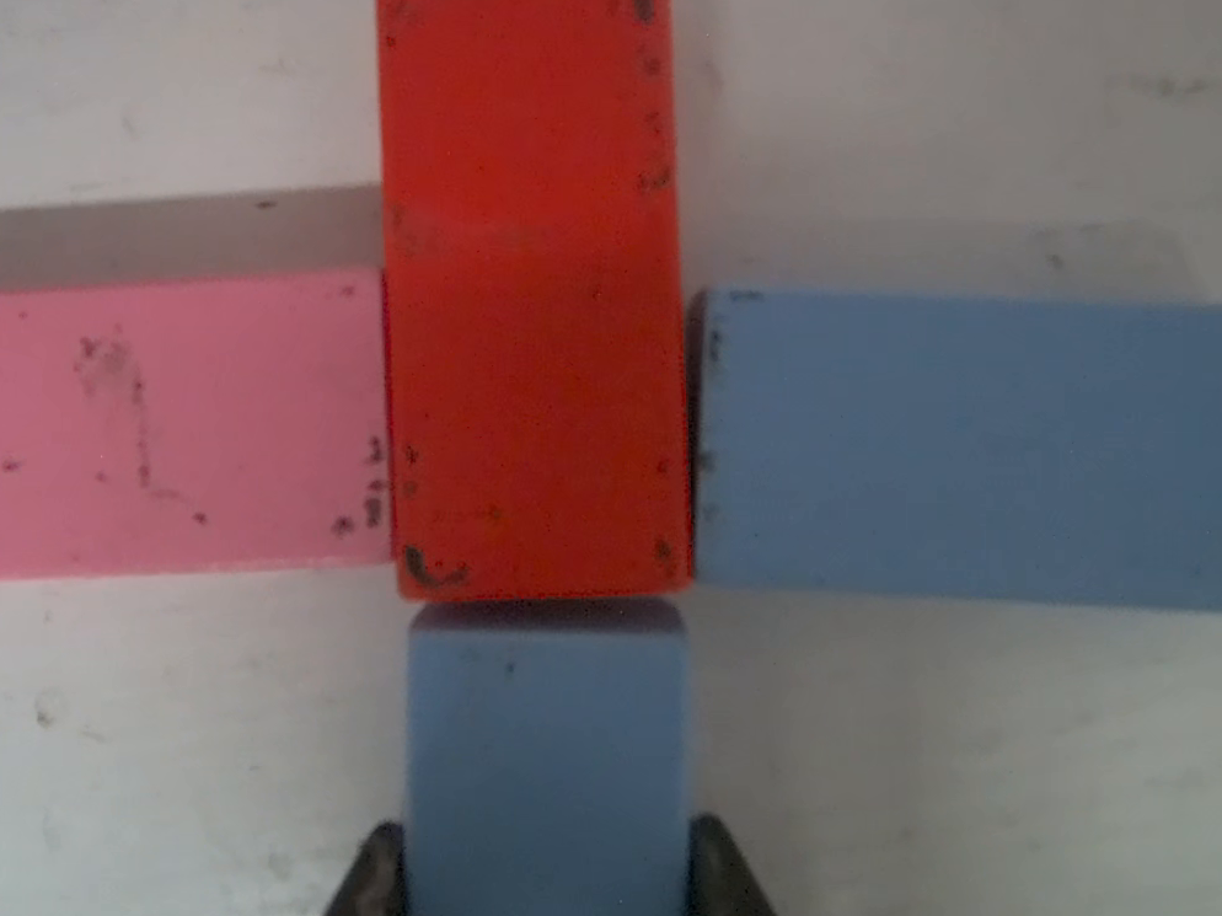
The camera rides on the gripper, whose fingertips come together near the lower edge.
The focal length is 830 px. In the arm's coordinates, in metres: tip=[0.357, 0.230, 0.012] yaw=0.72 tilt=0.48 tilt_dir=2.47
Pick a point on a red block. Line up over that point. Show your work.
Red block: at (529, 264)
Where the gripper would land: (552, 866)
Error right in the image ≈ -0.001 m
Error up in the image ≈ 0.062 m
Image right, in the arm's axes = (cos(yaw), sin(yaw)) = (cos(0.72), sin(0.72)) = (0.752, 0.659)
Image up, in the arm's axes = (-sin(yaw), cos(yaw)) = (-0.659, 0.752)
Move = error right * image right + error up * image up = -0.001 * (0.752, 0.659) + 0.062 * (-0.659, 0.752) = (-0.042, 0.046) m
New position = tip + move = (0.357, 0.230) + (-0.042, 0.046) = (0.315, 0.276) m
Distance to move = sqrt((-0.042)^2 + 0.046^2) = 0.062 m
Lined up to begin with (within 0.02 m)? 0.062 >= 0.02, so no
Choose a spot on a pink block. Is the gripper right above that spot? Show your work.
Pink block: at (101, 433)
Where the gripper would land: (552, 866)
Error right in the image ≈ -0.045 m
Error up in the image ≈ 0.046 m
Image right, in the arm's axes = (cos(yaw), sin(yaw)) = (cos(0.72), sin(0.72)) = (0.752, 0.659)
Image up, in the arm's axes = (-sin(yaw), cos(yaw)) = (-0.659, 0.752)
Move = error right * image right + error up * image up = -0.045 * (0.752, 0.659) + 0.046 * (-0.659, 0.752) = (-0.064, 0.005) m
New position = tip + move = (0.357, 0.230) + (-0.064, 0.005) = (0.293, 0.235) m
Distance to move = sqrt((-0.064)^2 + 0.005^2) = 0.064 m
Lined up (within 0.02 m)? 0.064 >= 0.02, so no
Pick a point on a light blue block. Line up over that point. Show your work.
Light blue block: at (1008, 450)
Where the gripper would land: (552, 866)
Error right in the image ≈ 0.045 m
Error up in the image ≈ 0.045 m
Image right, in the arm's axes = (cos(yaw), sin(yaw)) = (cos(0.72), sin(0.72)) = (0.752, 0.659)
Image up, in the arm's axes = (-sin(yaw), cos(yaw)) = (-0.659, 0.752)
Move = error right * image right + error up * image up = 0.045 * (0.752, 0.659) + 0.045 * (-0.659, 0.752) = (0.004, 0.063) m
New position = tip + move = (0.357, 0.230) + (0.004, 0.063) = (0.361, 0.293) m
Distance to move = sqrt(0.004^2 + 0.063^2) = 0.063 m
Lined up to begin with (within 0.02 m)? 0.063 >= 0.02, so no
